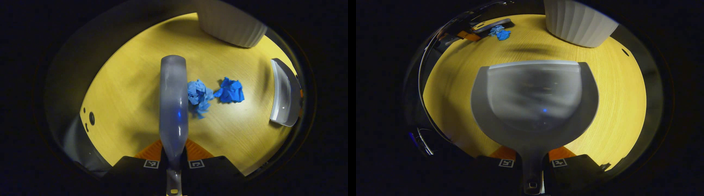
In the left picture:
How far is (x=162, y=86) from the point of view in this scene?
0.114m

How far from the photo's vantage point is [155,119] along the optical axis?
6.11 inches

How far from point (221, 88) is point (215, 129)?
0.267 ft

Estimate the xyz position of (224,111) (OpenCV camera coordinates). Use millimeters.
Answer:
(92, 24, 135)

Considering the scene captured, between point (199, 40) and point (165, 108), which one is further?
point (199, 40)

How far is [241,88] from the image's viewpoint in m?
0.108

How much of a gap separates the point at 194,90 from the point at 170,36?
0.622 ft

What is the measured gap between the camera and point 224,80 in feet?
0.410

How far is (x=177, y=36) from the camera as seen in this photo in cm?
17.4

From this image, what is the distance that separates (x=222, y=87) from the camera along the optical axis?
127mm

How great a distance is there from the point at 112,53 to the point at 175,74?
0.290 m

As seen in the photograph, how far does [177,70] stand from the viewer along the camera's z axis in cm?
11.6

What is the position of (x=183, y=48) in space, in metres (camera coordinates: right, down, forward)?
(0.022, -0.132, 0.166)

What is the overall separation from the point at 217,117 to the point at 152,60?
18.7 centimetres

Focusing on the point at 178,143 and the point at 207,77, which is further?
the point at 207,77

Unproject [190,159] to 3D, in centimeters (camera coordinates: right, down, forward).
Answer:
(2.0, 7.9, 7.8)

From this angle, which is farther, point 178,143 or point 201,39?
point 201,39

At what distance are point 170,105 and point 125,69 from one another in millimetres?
175

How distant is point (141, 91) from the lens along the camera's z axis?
170 mm

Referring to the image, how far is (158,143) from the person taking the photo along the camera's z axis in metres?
0.118

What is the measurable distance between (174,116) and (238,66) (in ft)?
0.578
